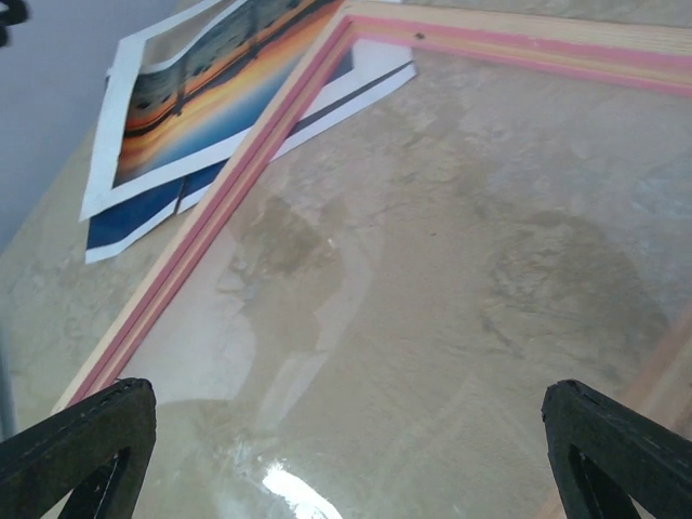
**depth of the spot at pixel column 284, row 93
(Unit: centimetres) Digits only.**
35.3

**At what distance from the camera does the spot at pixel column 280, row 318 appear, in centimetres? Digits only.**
28.7

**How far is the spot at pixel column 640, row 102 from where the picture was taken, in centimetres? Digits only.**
21.1

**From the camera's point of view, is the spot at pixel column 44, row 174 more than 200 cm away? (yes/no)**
No.

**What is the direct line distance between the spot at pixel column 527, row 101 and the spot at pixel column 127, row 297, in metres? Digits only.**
0.377

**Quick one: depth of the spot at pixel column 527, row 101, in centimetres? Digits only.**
24.8

